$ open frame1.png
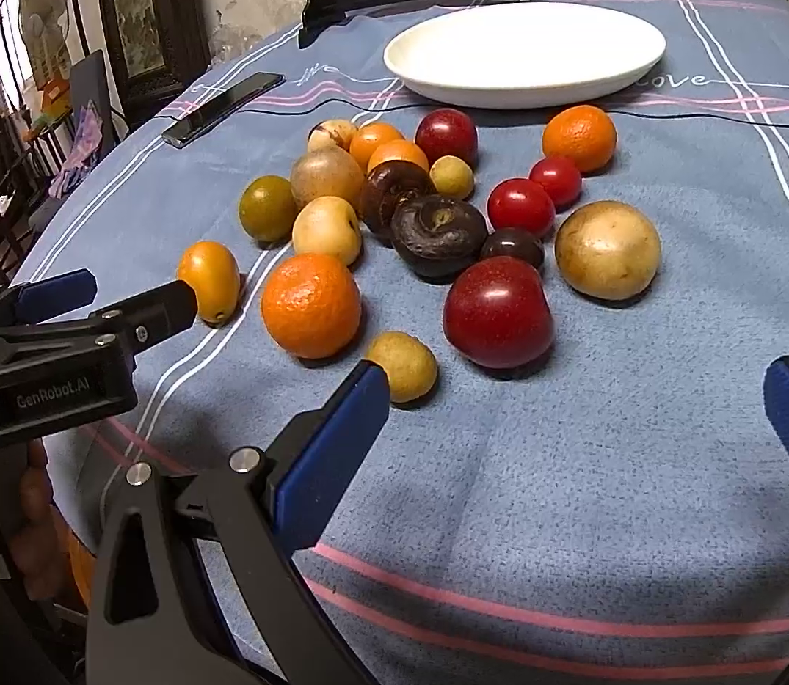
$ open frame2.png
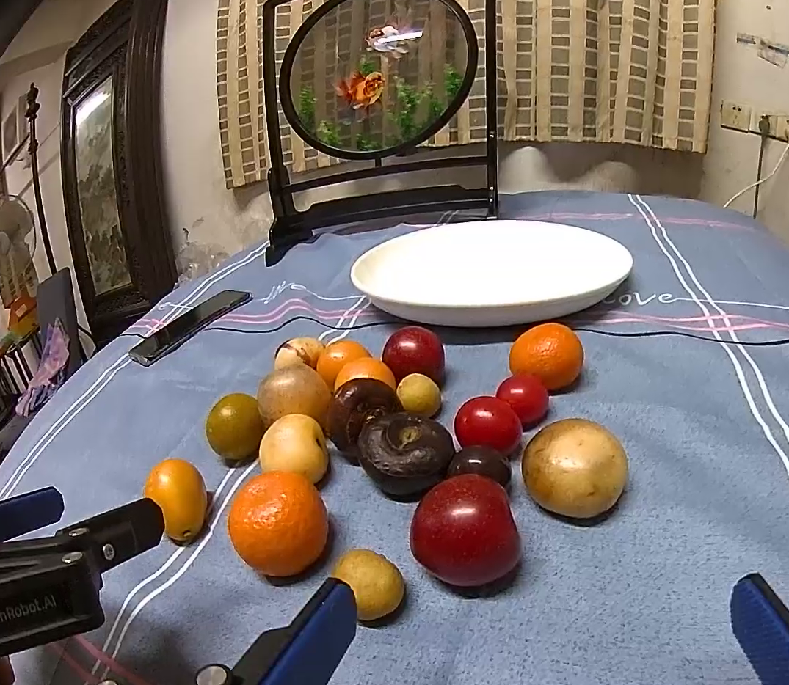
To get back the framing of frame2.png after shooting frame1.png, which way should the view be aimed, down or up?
up
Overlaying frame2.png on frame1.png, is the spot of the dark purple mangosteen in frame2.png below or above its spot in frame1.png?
below
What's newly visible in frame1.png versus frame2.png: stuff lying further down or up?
down
